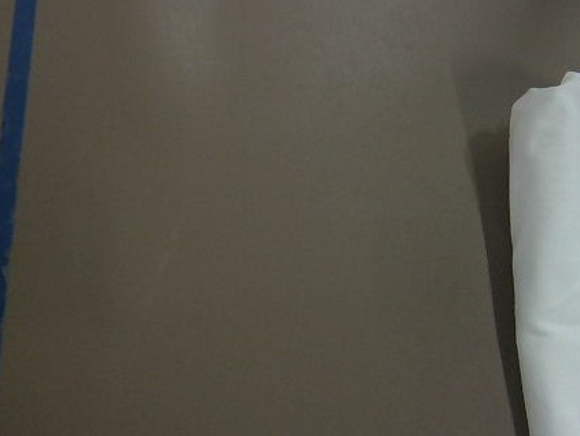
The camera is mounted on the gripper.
the surface at column 36, row 356 z-depth: 27 cm
the surface at column 388, row 263 z distance from camera: 33 cm
est. distance the surface at column 555, row 290 to the surface at column 565, row 345: 3 cm
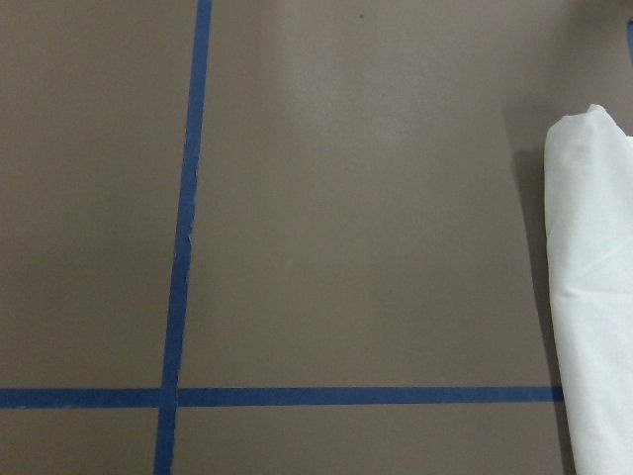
the surface at column 357, row 346 z-depth: 29 cm
the surface at column 58, row 260 z distance from camera: 26 cm
est. distance the surface at column 381, row 417 to the surface at column 40, row 70: 30 cm
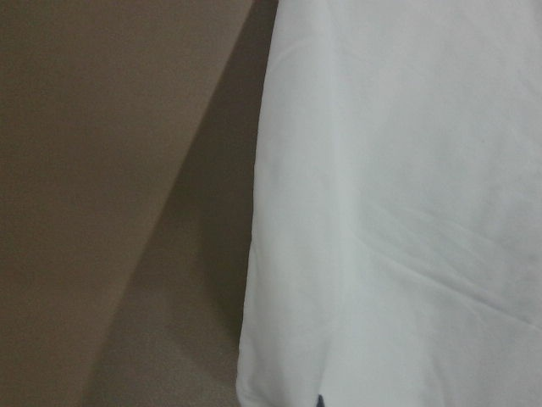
the surface at column 26, row 321 z-depth: 18 cm
the surface at column 392, row 91 z distance from camera: 24 cm
est. distance the surface at column 392, row 80 to the surface at column 26, row 321: 24 cm
